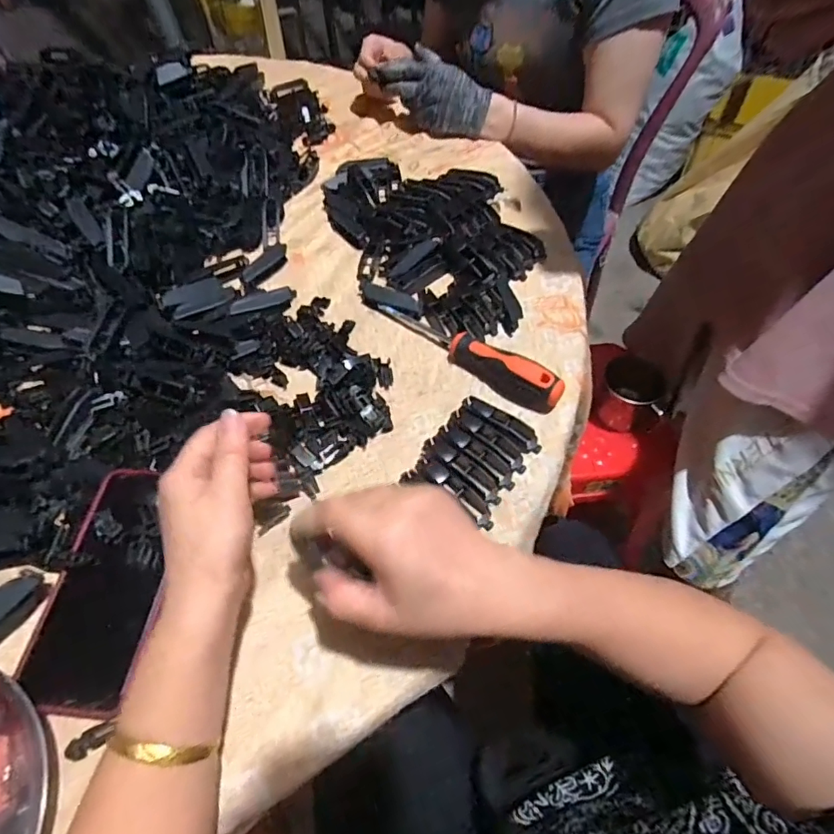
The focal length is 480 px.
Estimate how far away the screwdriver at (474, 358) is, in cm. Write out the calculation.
Edges: (378, 309), (559, 400)
Actual size across the view ≈ 19.3 cm
Size in pixels = √((559 − 378)² + (400 − 309)²) = 203 px
Depth = focal length × actual size ÷ size in pixels = 480 × 19.3 ÷ 203 = 45.6 cm
